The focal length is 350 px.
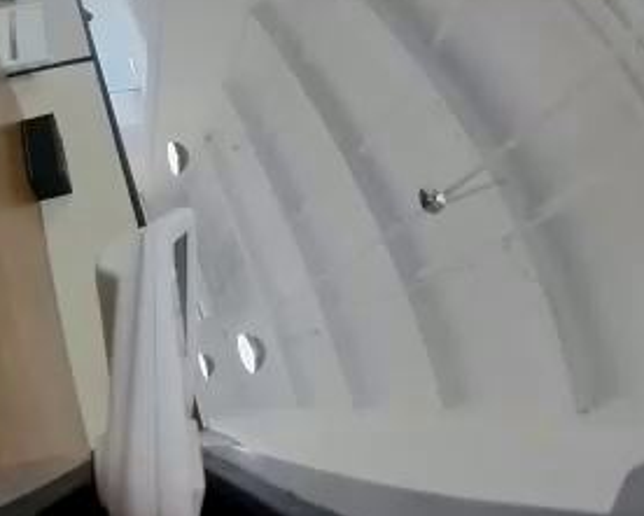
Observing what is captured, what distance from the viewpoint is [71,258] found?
720 mm

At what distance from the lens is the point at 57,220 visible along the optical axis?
2.393ft

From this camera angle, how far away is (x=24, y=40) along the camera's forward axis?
30.22 inches

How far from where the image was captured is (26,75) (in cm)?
81.4

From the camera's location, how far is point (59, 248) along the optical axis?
711mm

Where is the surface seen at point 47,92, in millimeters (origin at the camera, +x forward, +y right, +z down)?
(833, -817, -569)

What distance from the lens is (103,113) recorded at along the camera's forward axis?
0.90 meters

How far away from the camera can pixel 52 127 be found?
69.1cm

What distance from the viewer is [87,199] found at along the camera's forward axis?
78.8 cm

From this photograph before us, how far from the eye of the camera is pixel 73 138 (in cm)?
82.4

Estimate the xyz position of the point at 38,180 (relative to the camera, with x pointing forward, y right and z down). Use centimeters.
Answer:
(65.5, -66.4, -20.7)

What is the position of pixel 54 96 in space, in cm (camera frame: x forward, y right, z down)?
(83.9, -78.9, -54.6)
